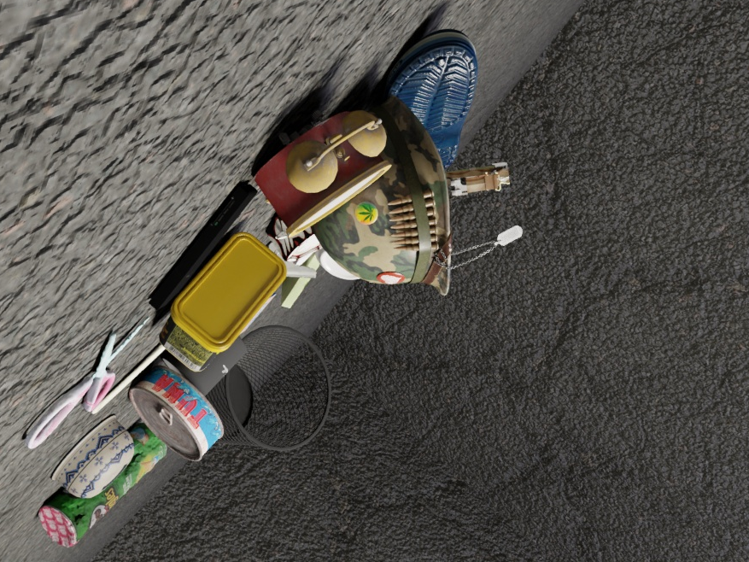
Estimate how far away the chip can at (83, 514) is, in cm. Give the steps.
Edges: (47, 536), (153, 433)
True size across the line of sight ≈ 22.9 cm
Size in pixels = sqrt((153 - 47)^2 + (536 - 433)^2) = 148 px
Focal length ≈ 780 px
Distance = focal length * true size / size in pixels = 780 * 22.9 / 148 = 120.7 cm
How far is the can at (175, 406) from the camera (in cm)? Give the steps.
Edges: (139, 376), (212, 445)
True size across the line of sight ≈ 13.2 cm
Size in pixels = sqrt((212 - 139)^2 + (445 - 376)^2) = 100 px
Distance = focal length * true size / size in pixels = 780 * 13.2 / 100 = 103.0 cm
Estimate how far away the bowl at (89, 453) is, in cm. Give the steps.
Edges: (64, 490), (126, 428)
True size across the line of sight ≈ 11.7 cm
Size in pixels = sqrt((126 - 64)^2 + (490 - 428)^2) = 88 px
Distance = focal length * true size / size in pixels = 780 * 11.7 / 88 = 103.7 cm
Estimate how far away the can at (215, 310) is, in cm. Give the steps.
Edges: (269, 249), (174, 357)
True size across the line of sight ≈ 15.6 cm
Size in pixels = sqrt((269 - 174)^2 + (357 - 249)^2) = 144 px
Distance = focal length * true size / size in pixels = 780 * 15.6 / 144 = 84.5 cm
